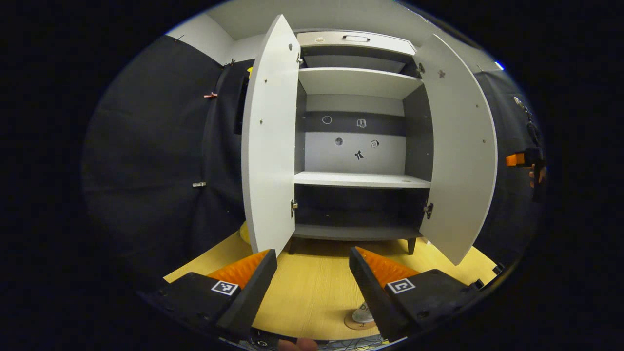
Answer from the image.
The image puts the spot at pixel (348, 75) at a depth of 46.2 centimeters.
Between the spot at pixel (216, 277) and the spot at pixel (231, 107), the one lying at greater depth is the spot at pixel (231, 107).
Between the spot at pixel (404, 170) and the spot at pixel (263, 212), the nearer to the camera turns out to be the spot at pixel (263, 212).
